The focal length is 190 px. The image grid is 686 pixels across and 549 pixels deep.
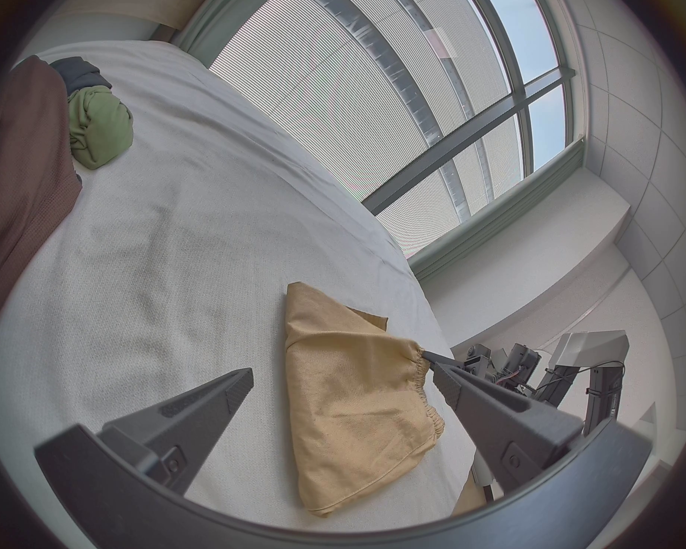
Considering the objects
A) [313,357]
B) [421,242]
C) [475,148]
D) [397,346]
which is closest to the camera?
[313,357]

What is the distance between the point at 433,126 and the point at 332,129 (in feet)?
2.315

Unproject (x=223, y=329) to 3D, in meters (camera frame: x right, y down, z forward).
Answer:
(-0.105, 0.049, 0.150)

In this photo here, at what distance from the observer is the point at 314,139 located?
101.5 centimetres

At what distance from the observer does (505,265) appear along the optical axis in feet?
5.117

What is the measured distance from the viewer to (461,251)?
1.766m

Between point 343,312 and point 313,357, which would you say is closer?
point 313,357

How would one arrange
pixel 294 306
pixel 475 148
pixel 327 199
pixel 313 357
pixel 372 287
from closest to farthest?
pixel 313 357
pixel 294 306
pixel 372 287
pixel 327 199
pixel 475 148

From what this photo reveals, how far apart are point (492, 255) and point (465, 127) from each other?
1.236 metres

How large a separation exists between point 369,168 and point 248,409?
56.36 inches

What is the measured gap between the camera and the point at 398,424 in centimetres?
17.6

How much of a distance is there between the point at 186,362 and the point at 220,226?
158 millimetres

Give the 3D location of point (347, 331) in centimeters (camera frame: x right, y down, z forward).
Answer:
(0.5, 6.7, 22.4)

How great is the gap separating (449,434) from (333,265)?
1.655ft

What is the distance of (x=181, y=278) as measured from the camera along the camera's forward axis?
0.140m

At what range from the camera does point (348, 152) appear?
3.699 feet

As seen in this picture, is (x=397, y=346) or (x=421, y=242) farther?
(x=421, y=242)

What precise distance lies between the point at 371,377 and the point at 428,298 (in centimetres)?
197.9

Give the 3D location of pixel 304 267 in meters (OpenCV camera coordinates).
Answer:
(-0.060, -0.011, 0.304)

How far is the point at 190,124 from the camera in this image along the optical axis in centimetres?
23.4

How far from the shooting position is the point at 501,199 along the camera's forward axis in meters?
1.402

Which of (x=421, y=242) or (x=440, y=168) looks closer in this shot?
(x=440, y=168)

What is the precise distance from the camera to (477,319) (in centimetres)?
161.3
